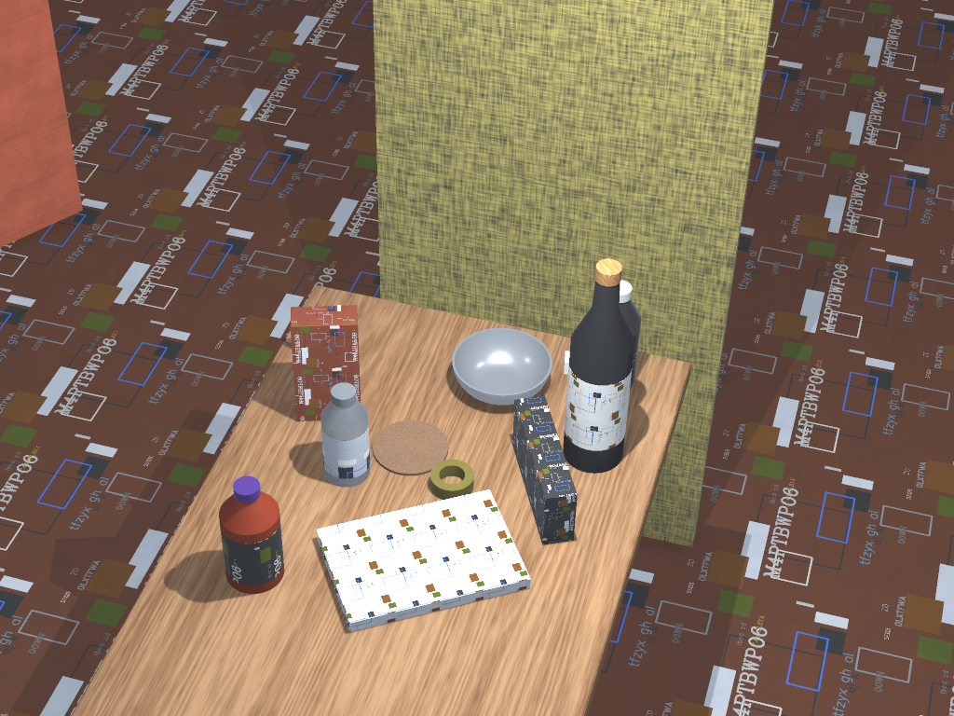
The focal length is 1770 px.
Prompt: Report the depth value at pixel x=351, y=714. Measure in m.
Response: 1.93

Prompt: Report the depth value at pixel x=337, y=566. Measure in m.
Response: 2.07

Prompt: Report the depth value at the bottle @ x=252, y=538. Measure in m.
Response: 1.99

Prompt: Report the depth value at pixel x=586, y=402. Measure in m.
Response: 2.13

